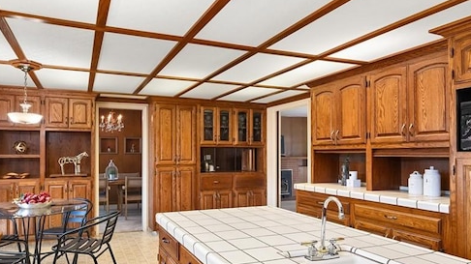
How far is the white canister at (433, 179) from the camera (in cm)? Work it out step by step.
Endpoints: (431, 166), (432, 197)
True size ≈ 28.9 cm
Apparent size = sqrt((432 - 431)^2 + (197 - 166)^2) = 31 px
Focal length ≈ 320 px
Distance from the camera = focal length * true size / apparent size = 320 * 28.9 / 31 = 298.3 cm
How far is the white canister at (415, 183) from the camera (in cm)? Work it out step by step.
Endpoints: (415, 170), (415, 196)
True size ≈ 24.8 cm
Apparent size = 196 - 170 = 26 px
Distance from the camera = focal length * true size / apparent size = 320 * 24.8 / 26 = 305.2 cm
